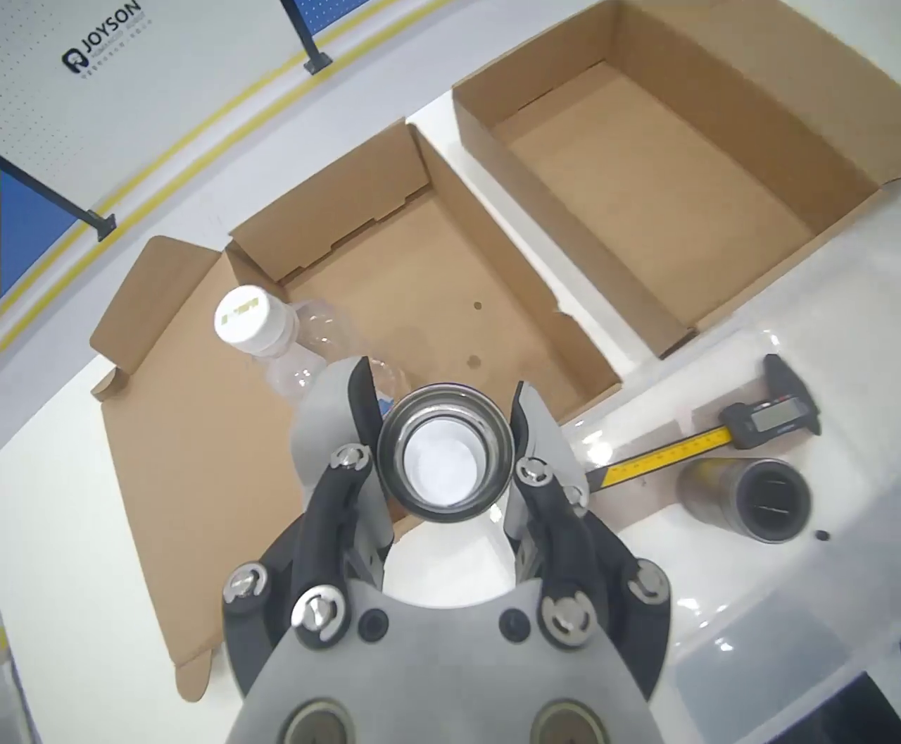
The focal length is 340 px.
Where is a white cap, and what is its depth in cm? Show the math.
Pixel: (255, 321)
Edge pixels: (221, 301), (286, 342)
Apparent span = sqrt((286 - 221)^2 + (342 - 301)^2) = 77 px
Actual span ≈ 3.4 cm
Depth = focal length * actual span / apparent span = 340 * 3.4 / 77 = 15.0 cm
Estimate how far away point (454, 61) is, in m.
1.50
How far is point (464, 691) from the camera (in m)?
0.05
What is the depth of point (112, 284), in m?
1.58
